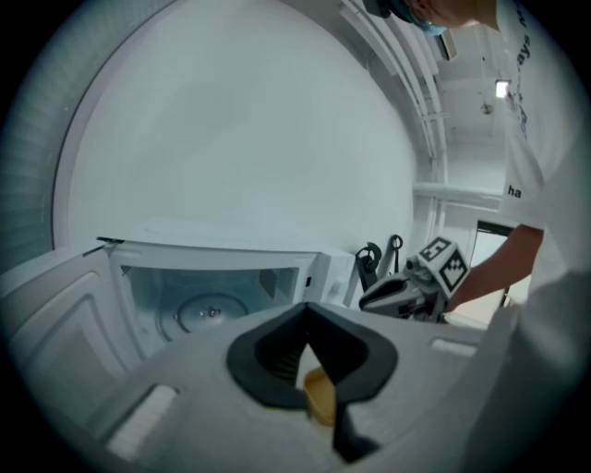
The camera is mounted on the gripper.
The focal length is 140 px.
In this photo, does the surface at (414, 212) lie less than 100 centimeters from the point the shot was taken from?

nope

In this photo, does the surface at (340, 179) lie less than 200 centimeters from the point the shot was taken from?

yep

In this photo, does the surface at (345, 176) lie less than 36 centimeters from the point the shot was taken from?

nope

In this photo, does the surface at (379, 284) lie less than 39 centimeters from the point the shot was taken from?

yep

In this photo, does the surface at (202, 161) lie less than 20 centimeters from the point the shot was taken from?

nope

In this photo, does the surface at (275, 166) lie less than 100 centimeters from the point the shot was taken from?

yep

